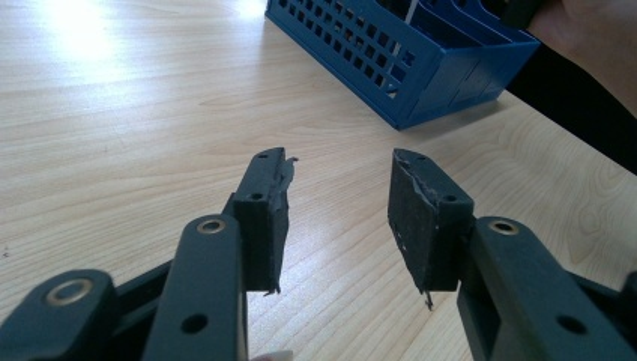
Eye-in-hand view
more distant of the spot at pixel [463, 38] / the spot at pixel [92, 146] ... The spot at pixel [463, 38].
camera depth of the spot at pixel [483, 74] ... 37cm.
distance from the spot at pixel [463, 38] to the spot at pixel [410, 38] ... 17cm.
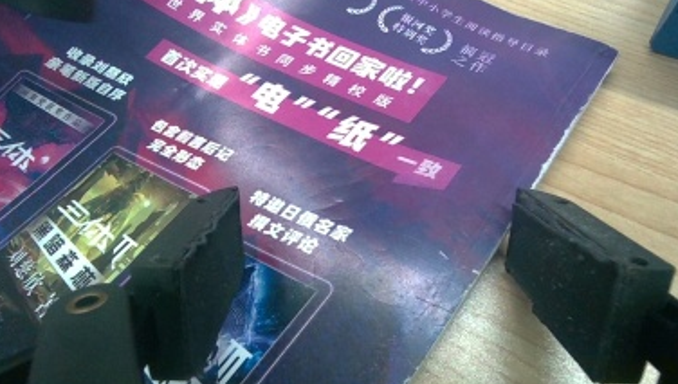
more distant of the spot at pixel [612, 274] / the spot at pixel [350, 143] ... The spot at pixel [350, 143].
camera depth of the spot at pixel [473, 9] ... 15cm.
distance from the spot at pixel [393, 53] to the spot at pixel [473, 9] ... 4cm.
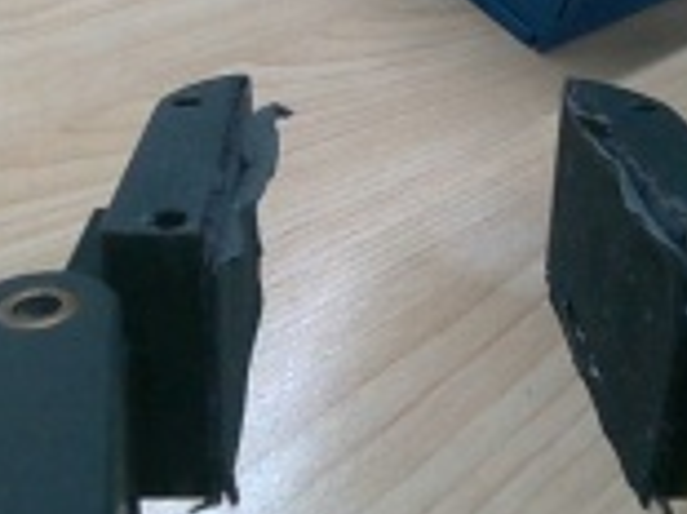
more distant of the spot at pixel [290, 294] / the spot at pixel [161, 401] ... The spot at pixel [290, 294].
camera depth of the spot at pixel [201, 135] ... 10cm.
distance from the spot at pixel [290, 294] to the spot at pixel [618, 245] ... 15cm.
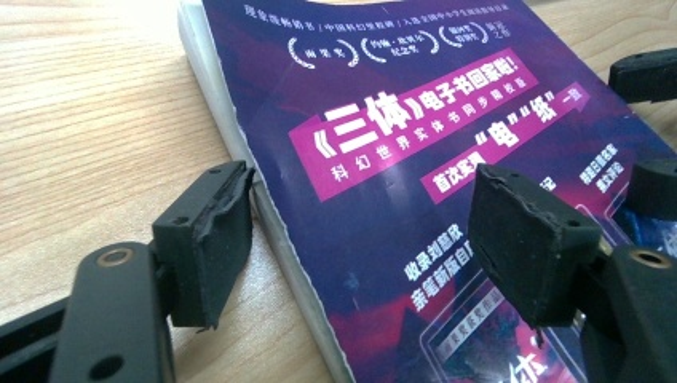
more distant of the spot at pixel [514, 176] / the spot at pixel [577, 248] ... The spot at pixel [514, 176].
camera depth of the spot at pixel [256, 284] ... 10cm.
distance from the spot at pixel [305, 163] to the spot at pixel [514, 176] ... 6cm.
